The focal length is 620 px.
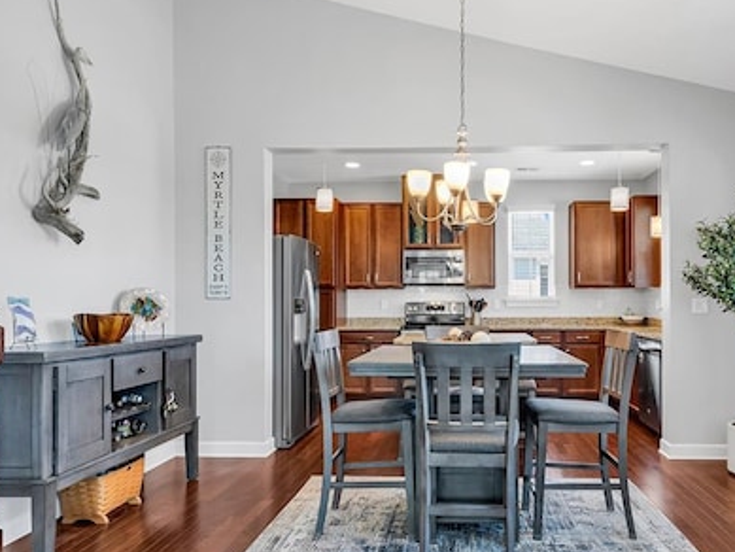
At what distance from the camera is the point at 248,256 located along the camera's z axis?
15.1 ft

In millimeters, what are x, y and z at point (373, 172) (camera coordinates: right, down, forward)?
(88, -1128, 6898)

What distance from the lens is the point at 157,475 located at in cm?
421

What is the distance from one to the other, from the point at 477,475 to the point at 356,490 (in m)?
1.03

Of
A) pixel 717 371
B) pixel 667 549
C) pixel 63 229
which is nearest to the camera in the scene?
pixel 667 549

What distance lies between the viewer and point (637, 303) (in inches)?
270

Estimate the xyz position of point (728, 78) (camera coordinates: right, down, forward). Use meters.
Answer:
(2.43, -1.33, 3.94)

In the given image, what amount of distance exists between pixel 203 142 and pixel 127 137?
625mm

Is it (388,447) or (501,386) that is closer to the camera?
(501,386)

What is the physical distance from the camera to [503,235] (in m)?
7.19

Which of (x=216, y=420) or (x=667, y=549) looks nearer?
(x=667, y=549)

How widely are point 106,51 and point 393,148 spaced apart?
1.85m

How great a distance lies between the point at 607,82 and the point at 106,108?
10.7 ft

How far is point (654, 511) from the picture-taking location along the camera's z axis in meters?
3.08

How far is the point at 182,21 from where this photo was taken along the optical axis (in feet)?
15.4

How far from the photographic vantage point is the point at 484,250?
6960 mm

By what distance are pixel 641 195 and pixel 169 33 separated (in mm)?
4725

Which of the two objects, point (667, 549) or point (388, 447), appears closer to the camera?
point (667, 549)

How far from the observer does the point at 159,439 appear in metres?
3.52

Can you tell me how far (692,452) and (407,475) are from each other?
2441mm

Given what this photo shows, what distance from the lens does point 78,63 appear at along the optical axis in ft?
11.4

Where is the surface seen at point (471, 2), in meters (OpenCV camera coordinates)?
(0.68, -1.75, 3.98)

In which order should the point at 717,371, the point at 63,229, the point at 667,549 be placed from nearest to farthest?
the point at 667,549 → the point at 63,229 → the point at 717,371
